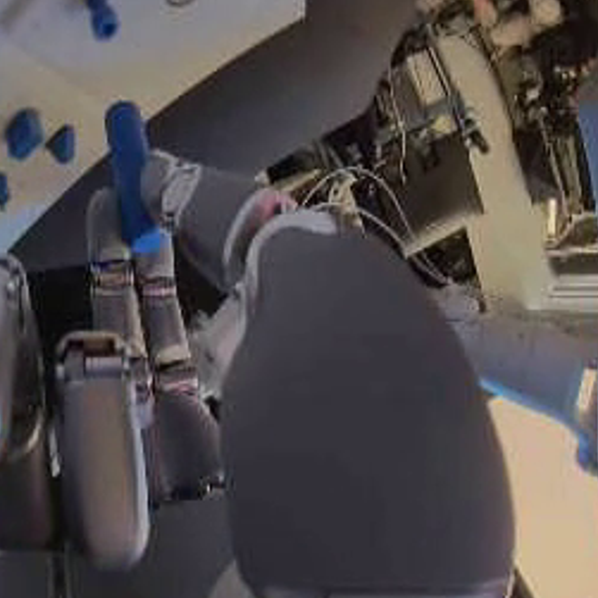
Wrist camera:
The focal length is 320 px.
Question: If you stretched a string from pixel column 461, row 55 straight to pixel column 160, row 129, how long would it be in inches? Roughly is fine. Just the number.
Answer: 122

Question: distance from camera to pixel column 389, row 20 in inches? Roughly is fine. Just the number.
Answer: 12

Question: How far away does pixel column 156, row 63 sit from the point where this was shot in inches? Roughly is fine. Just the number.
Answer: 7

